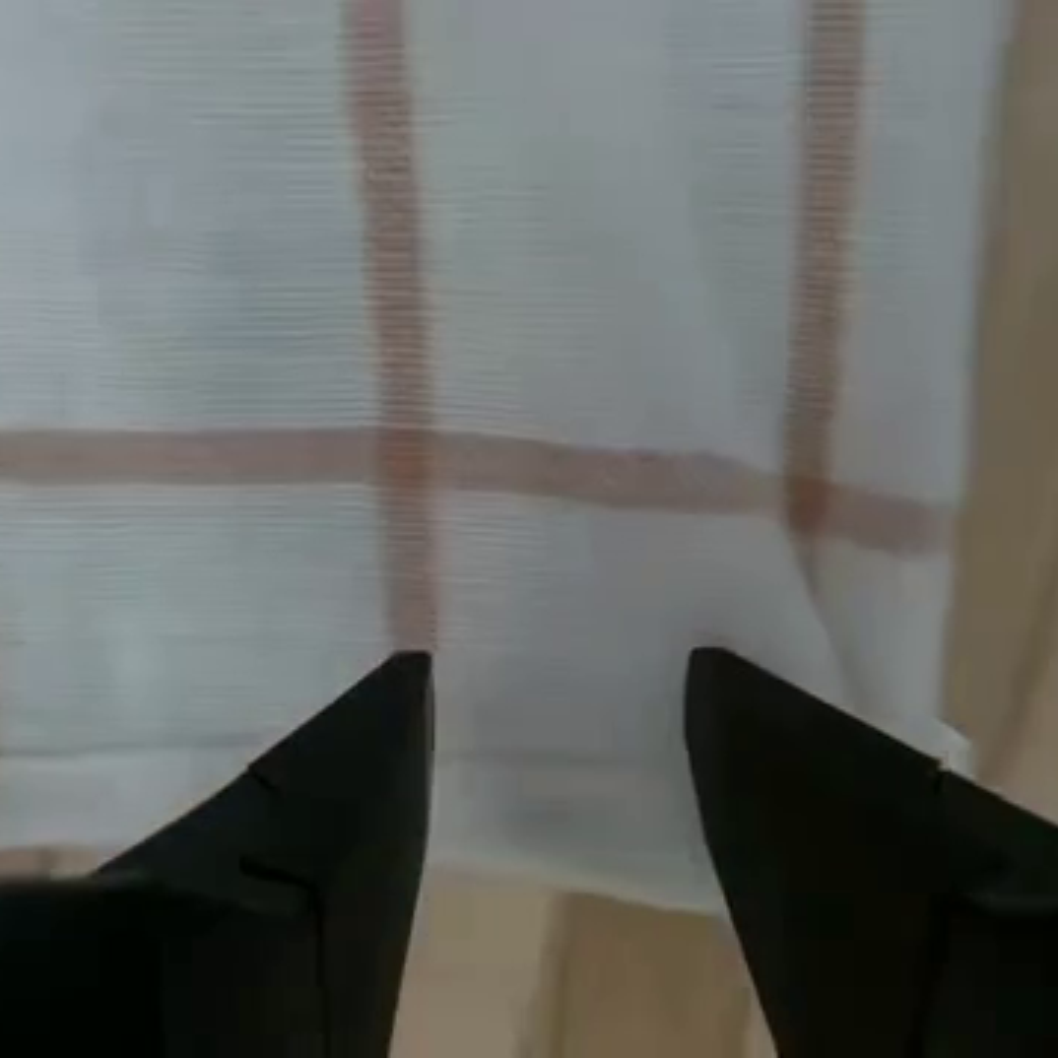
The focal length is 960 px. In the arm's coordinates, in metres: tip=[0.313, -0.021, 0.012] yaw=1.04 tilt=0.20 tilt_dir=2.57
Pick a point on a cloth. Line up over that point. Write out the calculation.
Cloth: at (164, 350)
Where the gripper would land: (559, 657)
Gap right in the picture ≈ -0.049 m
Gap up in the picture ≈ 0.041 m
Picture right, in the arm's axes = (cos(yaw), sin(yaw)) = (cos(1.04), sin(1.04)) = (0.506, 0.862)
Picture up, in the arm's axes = (-sin(yaw), cos(yaw)) = (-0.862, 0.506)
Move = gap right × picture right + gap up × picture up = -0.049 × (0.506, 0.862) + 0.041 × (-0.862, 0.506) = (-0.060, -0.021) m
Goal = tip + move = (0.313, -0.021) + (-0.060, -0.021) = (0.253, -0.042) m
Distance to move = √((-0.060)² + (-0.021)²) = 0.064 m
Lined up before the move (within 0.02 m)? 0.064 ≥ 0.02, so no
